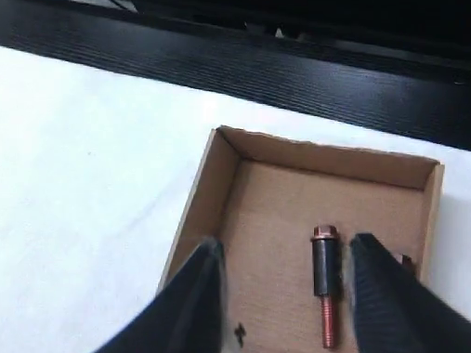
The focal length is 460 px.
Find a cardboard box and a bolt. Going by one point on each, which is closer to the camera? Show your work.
Cardboard box: at (263, 189), depth: about 35.0 cm
Bolt: at (325, 239), depth: about 31.0 cm
Depths: 31.0 < 35.0
Closer to the camera: bolt
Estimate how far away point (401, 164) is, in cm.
29.7
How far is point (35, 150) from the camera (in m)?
0.410
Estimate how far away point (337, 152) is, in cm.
30.4
